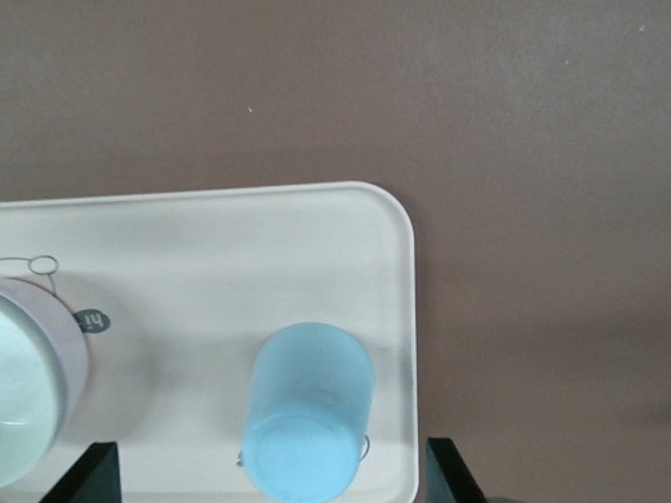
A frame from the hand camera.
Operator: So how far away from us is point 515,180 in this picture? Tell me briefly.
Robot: Close to 292 mm.
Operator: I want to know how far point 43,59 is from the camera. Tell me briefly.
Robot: Approximately 283 mm.
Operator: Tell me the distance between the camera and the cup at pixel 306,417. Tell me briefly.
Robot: Maybe 226 mm.
